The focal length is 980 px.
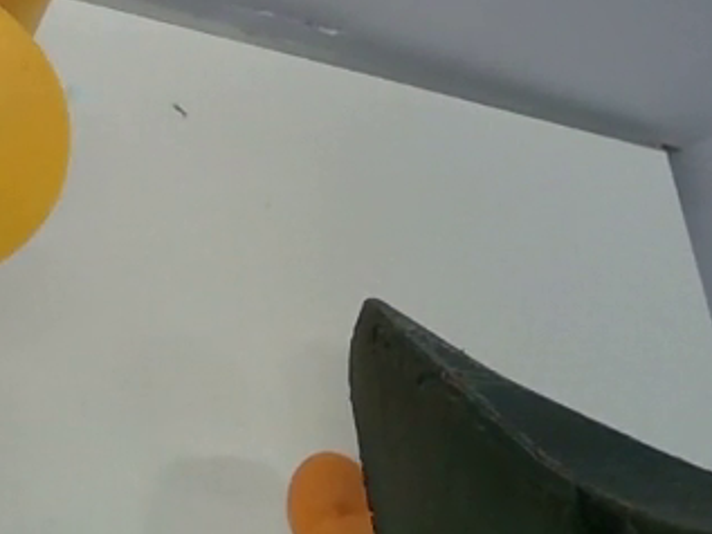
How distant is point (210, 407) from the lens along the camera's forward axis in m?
0.62

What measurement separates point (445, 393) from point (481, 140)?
79.1 cm

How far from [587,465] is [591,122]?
3.114ft

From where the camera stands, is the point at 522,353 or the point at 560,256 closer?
the point at 522,353

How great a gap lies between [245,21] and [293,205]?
0.486 ft

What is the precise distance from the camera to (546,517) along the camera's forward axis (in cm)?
8.2

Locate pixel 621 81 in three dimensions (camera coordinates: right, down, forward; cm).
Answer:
(22.9, -16.7, 93.4)

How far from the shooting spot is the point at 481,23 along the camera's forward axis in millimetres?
804

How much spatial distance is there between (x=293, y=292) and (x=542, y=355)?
246mm

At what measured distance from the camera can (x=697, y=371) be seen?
0.97 meters

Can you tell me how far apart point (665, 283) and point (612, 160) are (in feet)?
0.41

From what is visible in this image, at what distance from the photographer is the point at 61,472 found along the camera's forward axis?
0.54m

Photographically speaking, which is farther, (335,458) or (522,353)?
(522,353)

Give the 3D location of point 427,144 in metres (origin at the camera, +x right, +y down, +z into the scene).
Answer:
(0.055, -0.102, 0.836)

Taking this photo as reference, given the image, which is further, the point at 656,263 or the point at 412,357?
the point at 656,263

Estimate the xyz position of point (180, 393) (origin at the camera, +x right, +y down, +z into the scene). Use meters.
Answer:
(-0.110, 0.080, 0.608)

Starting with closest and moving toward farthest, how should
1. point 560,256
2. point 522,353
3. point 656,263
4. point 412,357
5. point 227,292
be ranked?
point 412,357
point 227,292
point 522,353
point 560,256
point 656,263

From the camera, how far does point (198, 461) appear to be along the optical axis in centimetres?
60.2

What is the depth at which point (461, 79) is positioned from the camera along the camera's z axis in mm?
891

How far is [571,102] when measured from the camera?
3.150 feet

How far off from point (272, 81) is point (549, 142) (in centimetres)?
30.8

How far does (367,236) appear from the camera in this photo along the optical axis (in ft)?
2.48

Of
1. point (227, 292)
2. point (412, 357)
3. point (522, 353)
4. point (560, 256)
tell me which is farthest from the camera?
point (560, 256)
